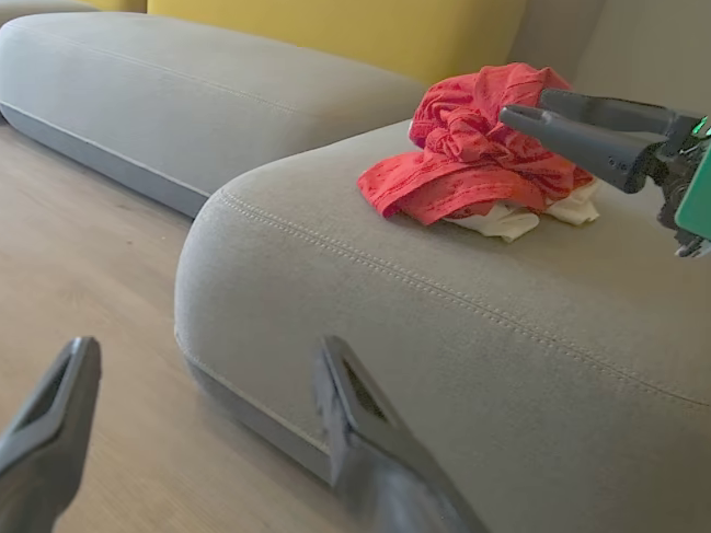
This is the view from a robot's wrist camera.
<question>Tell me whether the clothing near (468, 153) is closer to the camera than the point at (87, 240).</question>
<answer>yes</answer>
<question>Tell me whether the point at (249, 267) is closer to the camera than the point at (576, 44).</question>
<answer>yes</answer>
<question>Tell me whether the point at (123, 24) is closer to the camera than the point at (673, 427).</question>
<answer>no</answer>
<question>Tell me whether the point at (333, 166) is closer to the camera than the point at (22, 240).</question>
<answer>yes</answer>
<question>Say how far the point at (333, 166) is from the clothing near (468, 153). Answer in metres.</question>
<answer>0.176</answer>
